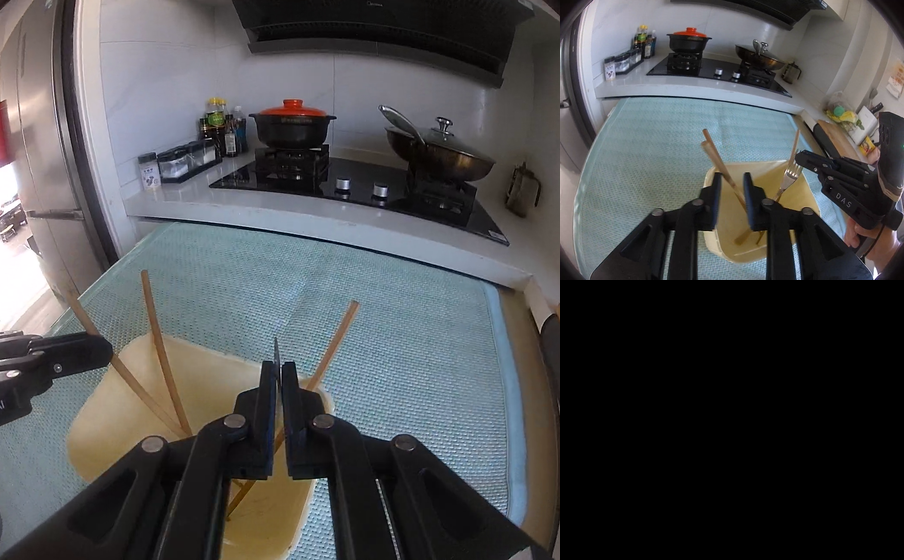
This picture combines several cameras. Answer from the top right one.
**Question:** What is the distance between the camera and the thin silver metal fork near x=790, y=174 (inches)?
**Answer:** That's 7.1 inches.

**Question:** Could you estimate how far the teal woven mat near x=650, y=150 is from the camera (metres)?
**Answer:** Depth: 0.285 metres.

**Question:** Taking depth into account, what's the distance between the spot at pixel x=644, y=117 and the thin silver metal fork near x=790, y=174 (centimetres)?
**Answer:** Roughly 41.9 centimetres.

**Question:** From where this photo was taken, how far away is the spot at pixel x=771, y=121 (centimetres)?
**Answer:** Its depth is about 52.1 centimetres.

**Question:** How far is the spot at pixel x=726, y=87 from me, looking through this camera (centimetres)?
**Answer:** Approximately 50.1 centimetres.

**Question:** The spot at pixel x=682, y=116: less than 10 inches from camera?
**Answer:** no

